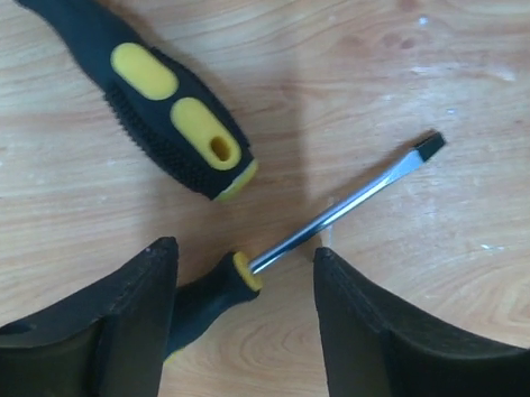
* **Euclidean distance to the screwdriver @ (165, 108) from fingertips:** 2.3 inches
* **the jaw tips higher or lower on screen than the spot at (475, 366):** higher
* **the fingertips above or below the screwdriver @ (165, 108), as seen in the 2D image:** below
